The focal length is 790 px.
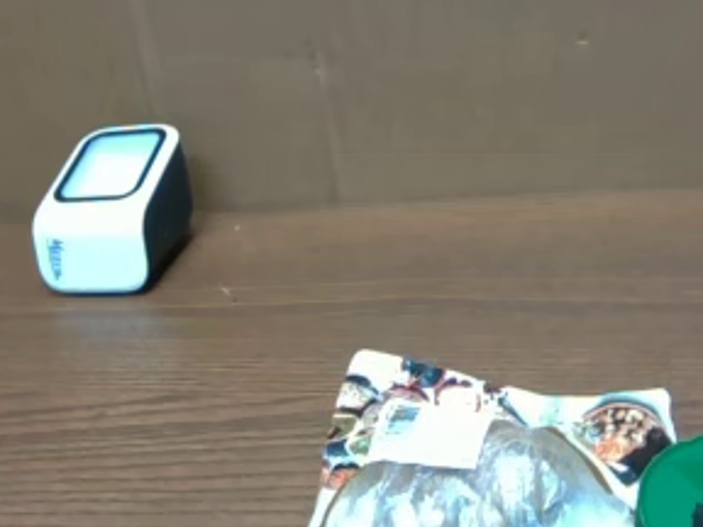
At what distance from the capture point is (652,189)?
59.3 cm

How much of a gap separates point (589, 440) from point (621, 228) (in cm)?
25.0

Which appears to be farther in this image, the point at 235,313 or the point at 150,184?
the point at 150,184

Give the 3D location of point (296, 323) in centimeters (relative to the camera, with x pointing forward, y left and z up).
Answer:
(49.7, 3.5, -3.7)

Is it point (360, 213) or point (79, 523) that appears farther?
point (360, 213)

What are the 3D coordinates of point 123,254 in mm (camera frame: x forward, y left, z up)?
(544, 159, 6)

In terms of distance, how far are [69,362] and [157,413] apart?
0.309ft

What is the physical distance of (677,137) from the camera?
0.57 m

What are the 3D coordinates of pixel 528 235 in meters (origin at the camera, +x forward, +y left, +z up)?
(0.558, -0.122, 0.020)

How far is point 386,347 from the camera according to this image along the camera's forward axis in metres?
0.46

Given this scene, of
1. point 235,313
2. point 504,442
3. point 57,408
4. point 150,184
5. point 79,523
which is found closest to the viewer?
point 504,442

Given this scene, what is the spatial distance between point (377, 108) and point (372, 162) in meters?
0.04

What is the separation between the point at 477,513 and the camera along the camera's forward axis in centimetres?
30.4

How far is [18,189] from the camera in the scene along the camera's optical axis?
2.364ft

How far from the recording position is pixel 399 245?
571 mm

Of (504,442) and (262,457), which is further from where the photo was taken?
(262,457)

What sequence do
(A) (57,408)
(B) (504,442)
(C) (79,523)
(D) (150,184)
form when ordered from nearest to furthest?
(B) (504,442) < (C) (79,523) < (A) (57,408) < (D) (150,184)

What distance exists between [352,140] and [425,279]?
0.15 m

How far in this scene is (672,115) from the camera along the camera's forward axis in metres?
0.56

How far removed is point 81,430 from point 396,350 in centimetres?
17.9

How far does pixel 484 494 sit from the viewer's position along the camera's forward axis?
30.9 cm

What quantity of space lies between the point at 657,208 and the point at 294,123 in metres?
0.28

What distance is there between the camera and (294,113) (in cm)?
62.4
